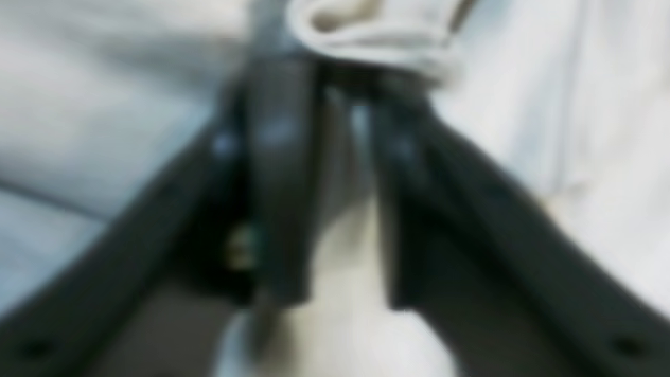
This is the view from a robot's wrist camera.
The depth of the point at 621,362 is 6 cm.
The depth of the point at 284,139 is 9 cm.
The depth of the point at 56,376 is 6 cm.
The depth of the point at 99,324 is 6 cm.
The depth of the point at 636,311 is 6 cm.
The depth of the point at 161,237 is 8 cm.
